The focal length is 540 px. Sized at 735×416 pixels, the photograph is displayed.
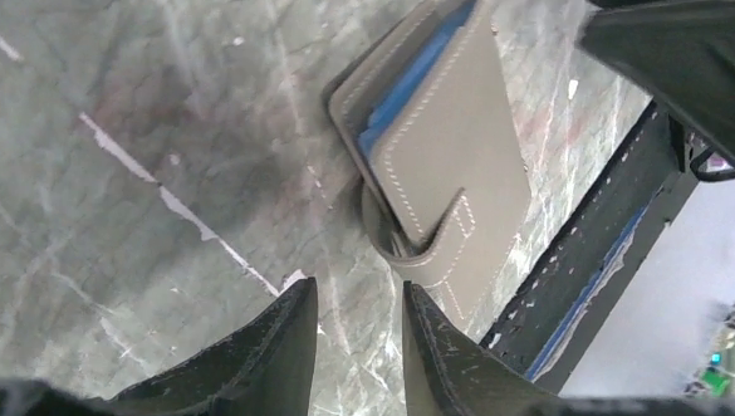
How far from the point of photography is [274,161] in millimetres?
170

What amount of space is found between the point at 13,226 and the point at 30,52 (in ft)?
0.132

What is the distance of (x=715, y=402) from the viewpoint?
0.032 metres

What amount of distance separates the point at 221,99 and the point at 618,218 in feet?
0.967

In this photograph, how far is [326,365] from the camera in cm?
21.4

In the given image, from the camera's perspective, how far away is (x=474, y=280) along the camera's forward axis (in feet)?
0.699

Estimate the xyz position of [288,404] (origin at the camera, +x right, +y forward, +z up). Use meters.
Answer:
(-0.015, 0.102, -0.037)

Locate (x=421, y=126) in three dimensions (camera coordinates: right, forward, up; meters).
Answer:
(0.016, 0.164, 0.024)

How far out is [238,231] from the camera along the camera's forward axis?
0.169m

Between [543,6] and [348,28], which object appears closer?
[348,28]

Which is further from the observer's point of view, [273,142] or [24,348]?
[273,142]

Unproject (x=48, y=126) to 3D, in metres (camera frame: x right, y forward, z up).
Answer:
(-0.073, 0.127, 0.019)

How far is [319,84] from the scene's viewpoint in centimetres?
17.2

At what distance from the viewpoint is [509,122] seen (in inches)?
8.25

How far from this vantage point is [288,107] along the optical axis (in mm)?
168

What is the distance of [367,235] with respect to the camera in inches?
8.16

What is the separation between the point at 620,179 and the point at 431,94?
0.228m

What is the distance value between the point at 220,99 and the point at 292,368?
82 millimetres

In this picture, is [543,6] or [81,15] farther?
[543,6]

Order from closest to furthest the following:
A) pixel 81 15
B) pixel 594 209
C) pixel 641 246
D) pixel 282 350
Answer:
pixel 282 350
pixel 81 15
pixel 594 209
pixel 641 246

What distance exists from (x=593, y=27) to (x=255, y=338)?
0.457 feet

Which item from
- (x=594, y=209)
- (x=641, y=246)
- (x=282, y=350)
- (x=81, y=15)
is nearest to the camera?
(x=282, y=350)

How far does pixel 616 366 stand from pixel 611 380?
0.043 feet
